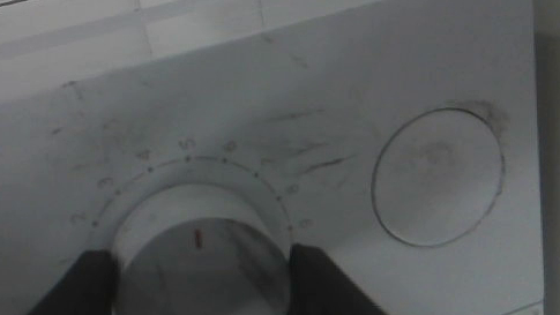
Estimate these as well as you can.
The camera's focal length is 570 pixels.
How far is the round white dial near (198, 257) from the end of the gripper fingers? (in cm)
1.0 centimeters
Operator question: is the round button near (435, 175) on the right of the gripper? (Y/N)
Y
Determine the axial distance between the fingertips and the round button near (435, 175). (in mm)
29 millimeters
